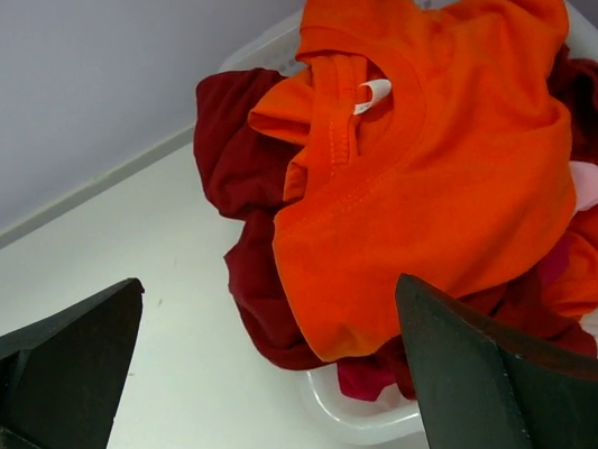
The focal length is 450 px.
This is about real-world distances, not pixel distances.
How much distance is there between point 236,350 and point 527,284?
0.853 ft

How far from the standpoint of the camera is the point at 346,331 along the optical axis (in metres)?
0.193

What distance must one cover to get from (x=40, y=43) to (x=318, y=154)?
1.138 ft

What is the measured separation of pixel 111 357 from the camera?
12.2 centimetres

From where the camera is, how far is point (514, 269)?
223mm

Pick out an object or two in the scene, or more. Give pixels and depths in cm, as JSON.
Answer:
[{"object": "crimson shirt", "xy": [231, 139], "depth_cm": 33.6}, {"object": "orange shirt", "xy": [428, 183], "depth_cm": 22.7}]

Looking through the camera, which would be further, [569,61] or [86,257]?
[86,257]

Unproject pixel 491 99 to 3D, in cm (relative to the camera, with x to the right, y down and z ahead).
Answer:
(11.2, -7.2, 26.0)

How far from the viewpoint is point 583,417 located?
2.29 inches

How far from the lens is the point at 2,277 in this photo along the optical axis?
0.563 metres

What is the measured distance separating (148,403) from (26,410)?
376 millimetres

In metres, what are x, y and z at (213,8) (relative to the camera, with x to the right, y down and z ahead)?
(-0.089, -0.226, 0.461)

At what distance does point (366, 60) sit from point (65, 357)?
0.909ft

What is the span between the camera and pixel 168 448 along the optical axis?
0.393 m

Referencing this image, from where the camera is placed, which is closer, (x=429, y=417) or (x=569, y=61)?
(x=429, y=417)

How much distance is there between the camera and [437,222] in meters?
0.215

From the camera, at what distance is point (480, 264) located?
0.696 ft

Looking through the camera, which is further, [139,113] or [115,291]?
[139,113]
